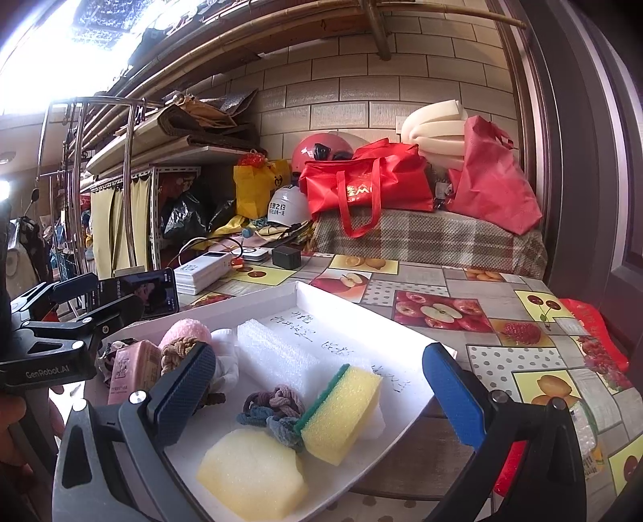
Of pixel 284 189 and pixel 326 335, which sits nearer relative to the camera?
pixel 326 335

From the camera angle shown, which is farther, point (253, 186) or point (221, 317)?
point (253, 186)

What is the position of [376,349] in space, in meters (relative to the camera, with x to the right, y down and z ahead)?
(0.065, 0.088, 0.266)

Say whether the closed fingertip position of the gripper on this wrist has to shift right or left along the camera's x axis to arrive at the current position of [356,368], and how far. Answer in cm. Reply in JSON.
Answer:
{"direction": "right", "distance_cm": 2.4}

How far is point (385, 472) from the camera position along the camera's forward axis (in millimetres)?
131

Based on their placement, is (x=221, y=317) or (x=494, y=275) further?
(x=494, y=275)

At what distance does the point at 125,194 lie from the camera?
0.692 m

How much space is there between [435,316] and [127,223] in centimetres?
101.4

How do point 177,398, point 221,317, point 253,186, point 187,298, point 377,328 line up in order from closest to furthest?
point 177,398, point 377,328, point 221,317, point 187,298, point 253,186

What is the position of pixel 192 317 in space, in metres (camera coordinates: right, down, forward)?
(-0.154, 0.055, 0.273)

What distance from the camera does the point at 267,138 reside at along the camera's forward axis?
3.605 ft

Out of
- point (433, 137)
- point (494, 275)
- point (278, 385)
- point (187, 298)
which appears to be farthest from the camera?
point (433, 137)

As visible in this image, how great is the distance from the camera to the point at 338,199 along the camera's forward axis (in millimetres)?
698

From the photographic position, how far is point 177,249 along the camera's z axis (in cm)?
109.4

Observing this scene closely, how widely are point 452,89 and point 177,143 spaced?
3.676ft

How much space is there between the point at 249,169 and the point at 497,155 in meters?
0.856

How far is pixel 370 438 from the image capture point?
15.7 cm

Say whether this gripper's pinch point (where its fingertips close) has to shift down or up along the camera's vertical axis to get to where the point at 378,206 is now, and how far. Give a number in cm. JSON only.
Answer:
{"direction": "up", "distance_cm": 21.2}

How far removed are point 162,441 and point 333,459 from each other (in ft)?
0.336

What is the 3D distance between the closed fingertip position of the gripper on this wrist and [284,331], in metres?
0.189

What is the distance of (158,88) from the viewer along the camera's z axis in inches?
32.99

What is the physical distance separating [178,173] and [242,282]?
90.6 centimetres

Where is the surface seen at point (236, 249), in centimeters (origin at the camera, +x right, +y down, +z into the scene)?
(-22.3, -6.2, 64.4)

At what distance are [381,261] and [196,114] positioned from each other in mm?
891

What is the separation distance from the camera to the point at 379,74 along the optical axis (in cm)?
81.8

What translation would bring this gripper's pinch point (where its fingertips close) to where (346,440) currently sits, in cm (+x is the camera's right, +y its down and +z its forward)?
(1.4, 5.5, -1.7)

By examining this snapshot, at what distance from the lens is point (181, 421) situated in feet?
0.229
